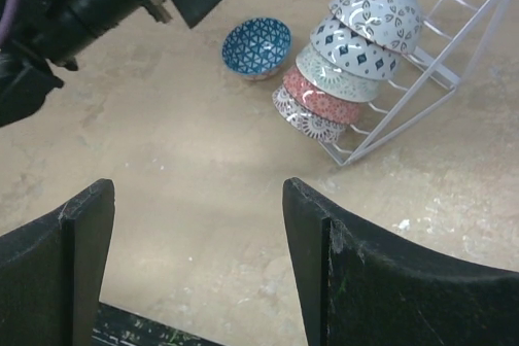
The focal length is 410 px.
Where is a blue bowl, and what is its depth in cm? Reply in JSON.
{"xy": [256, 46], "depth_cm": 70.0}
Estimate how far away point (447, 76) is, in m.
0.56
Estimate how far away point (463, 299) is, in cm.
4.9
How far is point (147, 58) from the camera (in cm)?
81.4
